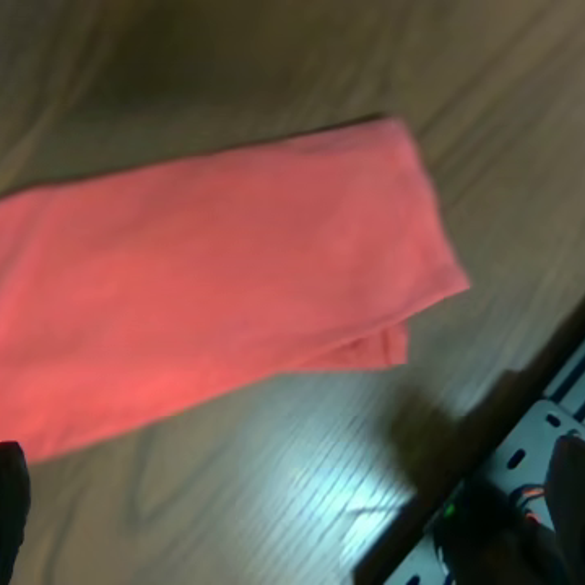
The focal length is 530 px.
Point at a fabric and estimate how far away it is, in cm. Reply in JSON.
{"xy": [36, 319], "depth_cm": 38.8}
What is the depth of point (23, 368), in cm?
38.7
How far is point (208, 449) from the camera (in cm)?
38.4
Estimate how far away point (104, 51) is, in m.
0.384
